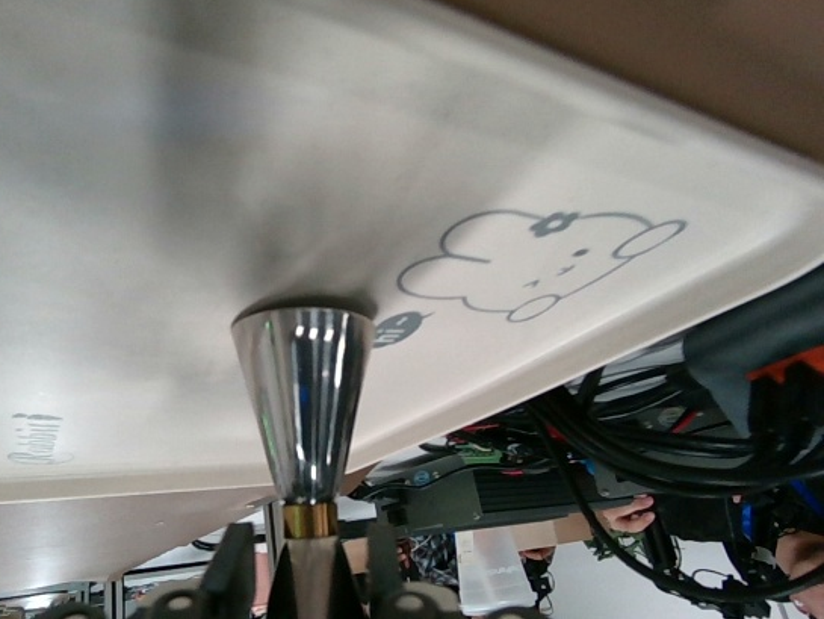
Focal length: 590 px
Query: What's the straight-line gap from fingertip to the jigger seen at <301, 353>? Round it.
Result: roughly 7 cm
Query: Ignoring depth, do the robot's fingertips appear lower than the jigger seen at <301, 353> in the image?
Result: yes
